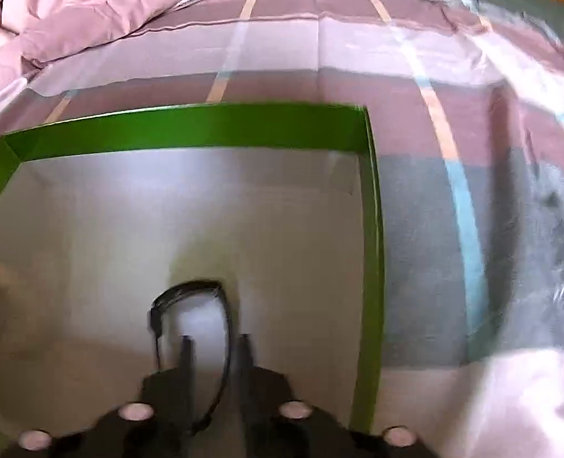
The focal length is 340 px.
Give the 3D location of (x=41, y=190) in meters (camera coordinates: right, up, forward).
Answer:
(-0.192, 0.036, 0.225)

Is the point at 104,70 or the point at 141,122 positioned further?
the point at 104,70

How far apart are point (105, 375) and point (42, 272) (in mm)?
94

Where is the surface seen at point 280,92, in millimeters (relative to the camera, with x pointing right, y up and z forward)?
(3, 128, 301)

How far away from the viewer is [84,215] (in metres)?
0.220

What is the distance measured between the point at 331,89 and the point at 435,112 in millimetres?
98

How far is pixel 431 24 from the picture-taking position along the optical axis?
0.391m

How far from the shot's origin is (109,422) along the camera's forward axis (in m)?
0.060

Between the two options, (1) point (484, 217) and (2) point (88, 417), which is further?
(1) point (484, 217)

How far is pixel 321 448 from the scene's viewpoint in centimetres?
6.1

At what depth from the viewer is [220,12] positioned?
443 millimetres

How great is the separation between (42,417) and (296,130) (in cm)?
22.4

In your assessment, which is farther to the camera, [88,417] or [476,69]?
[476,69]

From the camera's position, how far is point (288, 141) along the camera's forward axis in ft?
0.675

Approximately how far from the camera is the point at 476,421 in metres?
0.136

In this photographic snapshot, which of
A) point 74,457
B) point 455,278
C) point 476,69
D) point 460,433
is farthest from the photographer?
point 476,69

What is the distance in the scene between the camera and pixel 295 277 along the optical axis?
0.189 m

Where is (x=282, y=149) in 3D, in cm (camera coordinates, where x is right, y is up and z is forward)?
(0.1, 5.0, 21.1)

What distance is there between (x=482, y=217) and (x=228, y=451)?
216mm

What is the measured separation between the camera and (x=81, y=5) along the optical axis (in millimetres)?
374

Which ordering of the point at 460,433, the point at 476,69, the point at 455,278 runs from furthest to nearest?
the point at 476,69
the point at 455,278
the point at 460,433

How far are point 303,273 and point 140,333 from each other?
98mm

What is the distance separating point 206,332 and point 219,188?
9.7cm
